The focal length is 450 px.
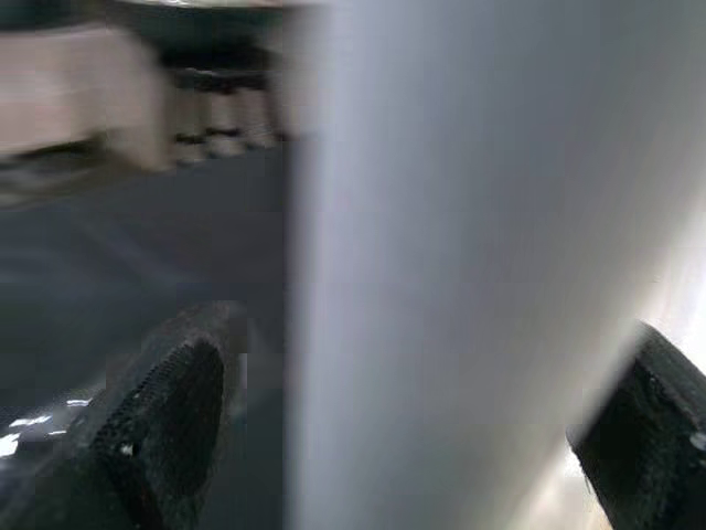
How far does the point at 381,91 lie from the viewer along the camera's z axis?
6.0cm

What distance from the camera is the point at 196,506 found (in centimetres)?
7.5

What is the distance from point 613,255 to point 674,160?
0.015 meters

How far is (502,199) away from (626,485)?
52 millimetres

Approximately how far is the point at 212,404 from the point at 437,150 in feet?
0.191

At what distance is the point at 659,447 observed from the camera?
67 mm

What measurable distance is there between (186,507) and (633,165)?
84 mm

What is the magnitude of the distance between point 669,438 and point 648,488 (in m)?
0.010

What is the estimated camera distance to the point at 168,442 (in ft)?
0.220

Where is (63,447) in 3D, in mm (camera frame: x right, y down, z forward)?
(-39, 25, 60)

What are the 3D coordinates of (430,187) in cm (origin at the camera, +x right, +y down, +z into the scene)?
(1.1, -1.0, 6.2)

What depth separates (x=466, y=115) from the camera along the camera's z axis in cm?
5.7

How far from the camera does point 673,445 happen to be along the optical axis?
6.4 cm

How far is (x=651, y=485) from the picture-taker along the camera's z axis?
68mm

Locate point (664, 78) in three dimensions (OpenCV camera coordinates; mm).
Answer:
(39, -23, 55)

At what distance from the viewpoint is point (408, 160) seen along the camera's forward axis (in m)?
0.061

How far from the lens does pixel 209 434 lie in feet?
0.261

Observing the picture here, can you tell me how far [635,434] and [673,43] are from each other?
57 millimetres

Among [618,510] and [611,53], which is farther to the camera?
[618,510]
